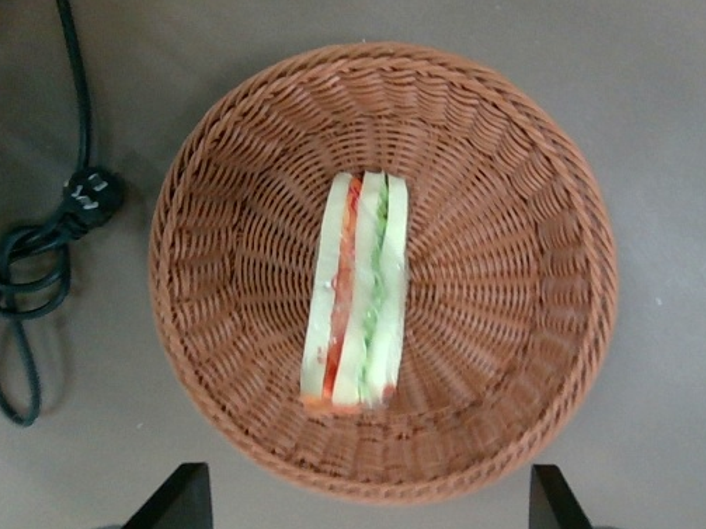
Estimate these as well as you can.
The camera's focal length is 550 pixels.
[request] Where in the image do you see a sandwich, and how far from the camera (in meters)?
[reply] (360,292), 0.31 m
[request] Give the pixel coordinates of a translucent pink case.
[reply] no translucent pink case visible
